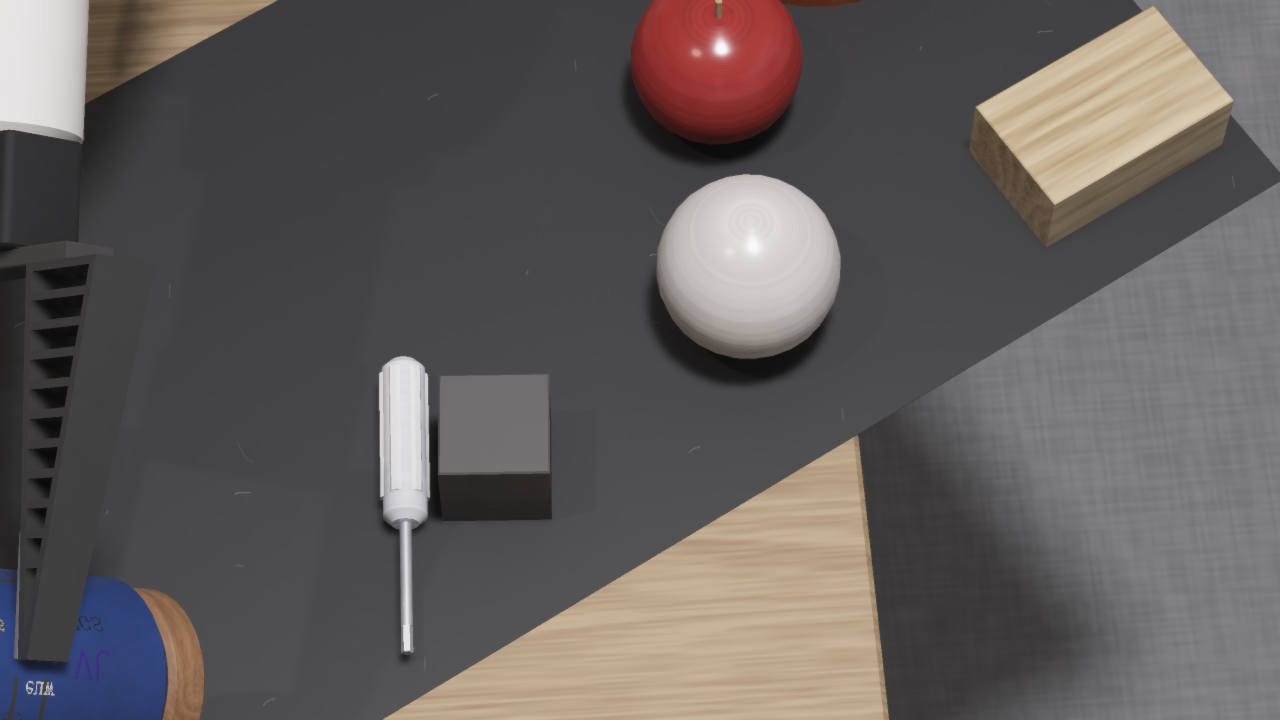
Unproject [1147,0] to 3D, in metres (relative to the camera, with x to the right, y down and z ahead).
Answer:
(0.297, -0.210, 2.195)

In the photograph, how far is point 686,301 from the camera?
1.337m

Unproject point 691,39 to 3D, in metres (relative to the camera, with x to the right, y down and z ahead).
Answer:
(0.019, -0.117, 1.375)

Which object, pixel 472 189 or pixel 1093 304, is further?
pixel 1093 304

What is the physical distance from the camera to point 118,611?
1.179 meters

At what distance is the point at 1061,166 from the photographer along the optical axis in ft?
4.523

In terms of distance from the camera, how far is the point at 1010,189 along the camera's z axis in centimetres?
140.2

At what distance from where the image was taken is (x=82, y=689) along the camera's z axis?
115.7 cm

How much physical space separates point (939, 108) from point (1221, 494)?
67.3 centimetres

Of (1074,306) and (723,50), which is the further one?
(1074,306)

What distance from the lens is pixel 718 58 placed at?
1373mm

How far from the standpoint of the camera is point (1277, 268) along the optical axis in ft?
6.930

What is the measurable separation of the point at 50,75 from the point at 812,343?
336 millimetres

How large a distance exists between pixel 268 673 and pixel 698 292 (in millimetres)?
203

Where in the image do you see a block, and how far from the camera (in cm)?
(1099, 125), 138.7 cm

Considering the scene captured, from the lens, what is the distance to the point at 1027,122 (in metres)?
1.387
